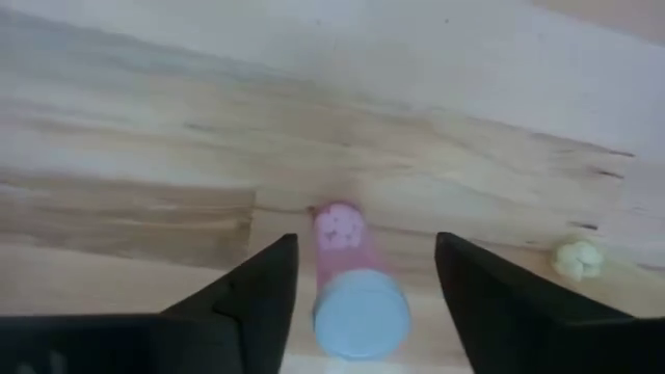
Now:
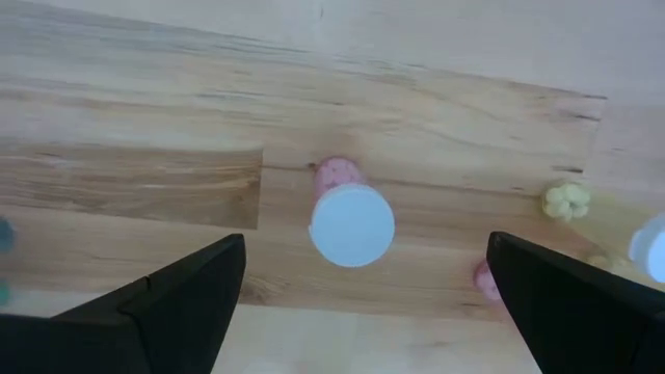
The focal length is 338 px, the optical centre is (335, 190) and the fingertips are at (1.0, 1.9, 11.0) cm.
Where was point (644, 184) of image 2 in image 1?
[660, 246]
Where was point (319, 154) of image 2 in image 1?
[320, 197]
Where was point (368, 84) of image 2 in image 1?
[381, 125]
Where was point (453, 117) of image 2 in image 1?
[470, 166]
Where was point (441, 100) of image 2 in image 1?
[459, 147]
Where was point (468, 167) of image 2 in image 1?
[480, 219]
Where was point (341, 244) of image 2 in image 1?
[347, 341]
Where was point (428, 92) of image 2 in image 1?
[447, 138]
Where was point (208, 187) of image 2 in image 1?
[191, 226]
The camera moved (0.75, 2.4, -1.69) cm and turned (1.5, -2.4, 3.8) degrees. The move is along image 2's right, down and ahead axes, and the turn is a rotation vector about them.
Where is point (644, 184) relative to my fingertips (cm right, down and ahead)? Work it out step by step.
Match in image 1: (660, 246)
Lens distortion: small
Corrected for the turn = (660, 246) rotated by (-1.5, 2.4, -3.8) degrees = (693, 235)
Parallax in y = 235 − 184 = 51 px
Pixels from centre = 235 − 190 = 45 px
Depth = (focal length × move down − pixels from centre × move ahead) / parallax = (338 × 2.4 − 45 × (-1.69)) / 51 = (811.2 − (-76.05)) / 51 = 887.25 / 51 = 17.4 cm
Right of the camera ≈ 16.2 cm
Down from the camera ≈ -0.3 cm
Offset = (right, down, depth) − fingertips = (16.2, -0.3, 17.4) − (1.0, 1.9, 11.0) = (15.2, -2.2, 6.4) cm
Between the fingers? no
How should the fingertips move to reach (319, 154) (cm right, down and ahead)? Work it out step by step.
Match in image 1: (320, 197)
Lens distortion: small
Corrected for the turn = (320, 197) rotated by (-1.5, 2.4, -3.8) degrees = (335, 206)
Parallax in y = 206 − 154 = 52 px
Pixels from centre = 206 − 190 = 16 px
Depth = (focal length × move down − pixels from centre × move ahead) / parallax = (338 × 2.4 − 16 × (-1.69)) / 52 = (811.2 − (-27.04)) / 52 = 838.24 / 52 = 16.1 cm
Right of the camera = (x − centre x) × depth / focal length = (319 − 335) × 16.1 / 338 = -0.8 cm
Down from the camera = (y − centre y) × depth / focal length = (154 − 190) × 16.1 / 338 = -1.7 cm
Offset = (right, down, depth) − fingertips = (-0.8, -1.7, 16.1) − (1.0, 1.9, 11.0) = (-1.8, -3.6, 5.1) cm
Between the fingers? no
